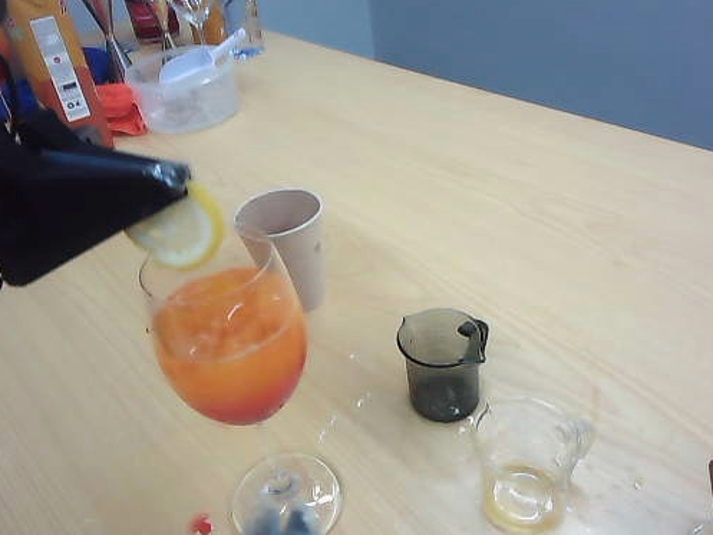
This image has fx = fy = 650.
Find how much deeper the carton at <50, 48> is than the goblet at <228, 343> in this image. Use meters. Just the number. 0.482
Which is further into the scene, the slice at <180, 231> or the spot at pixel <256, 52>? spot at pixel <256, 52>
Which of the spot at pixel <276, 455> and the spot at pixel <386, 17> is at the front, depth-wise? spot at pixel <276, 455>
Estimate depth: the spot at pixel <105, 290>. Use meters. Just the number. 0.645
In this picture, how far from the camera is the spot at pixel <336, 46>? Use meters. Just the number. 2.523
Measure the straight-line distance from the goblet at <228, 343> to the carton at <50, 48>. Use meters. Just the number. 0.647
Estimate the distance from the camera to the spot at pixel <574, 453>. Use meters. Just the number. 0.429
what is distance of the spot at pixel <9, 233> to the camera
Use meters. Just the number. 0.283
